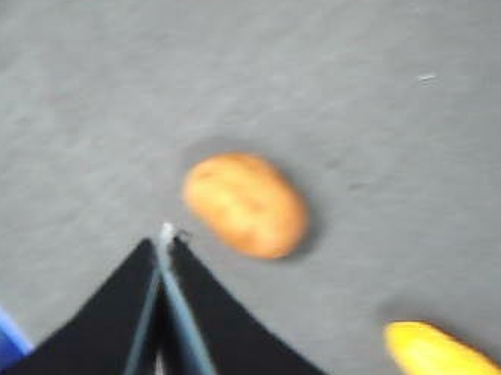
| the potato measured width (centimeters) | 6.4 |
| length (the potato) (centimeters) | 9.2 |
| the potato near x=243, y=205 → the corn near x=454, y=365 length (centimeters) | 16.2 |
